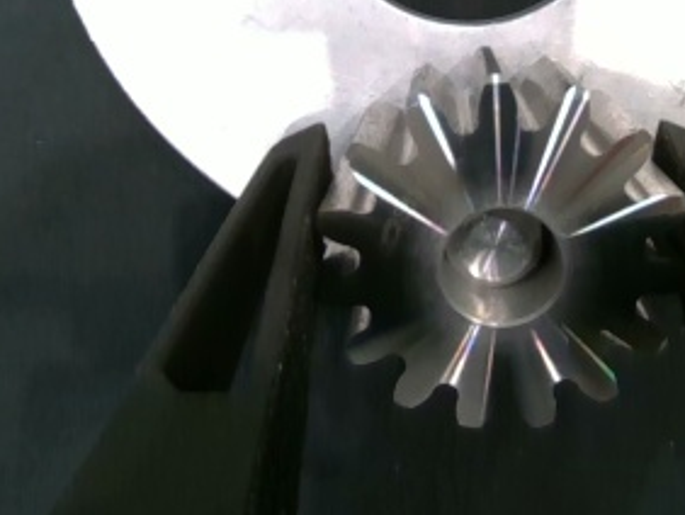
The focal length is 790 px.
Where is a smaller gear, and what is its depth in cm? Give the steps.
Pixel: (506, 207)
Edge pixels: (324, 206), (672, 275)
Apparent size = sqrt((672 - 324)^2 + (275 - 206)^2) = 355 px
Real size ≈ 4.7 cm
Distance from the camera = focal length * real size / apparent size = 790 * 4.7 / 355 = 10.5 cm
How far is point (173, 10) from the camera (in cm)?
12.7
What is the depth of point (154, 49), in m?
0.129
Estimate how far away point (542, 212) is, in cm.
10.2
